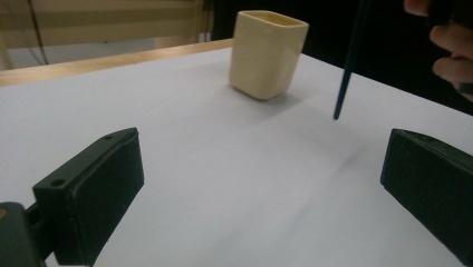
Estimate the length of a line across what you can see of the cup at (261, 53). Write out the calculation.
True size ≈ 9.8 cm
Endpoints: (232, 44), (295, 65)
Size in the image = √((295 − 232)² + (65 − 44)²) = 66 px
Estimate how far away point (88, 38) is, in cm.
139.3
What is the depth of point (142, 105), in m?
0.309
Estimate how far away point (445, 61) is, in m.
0.199
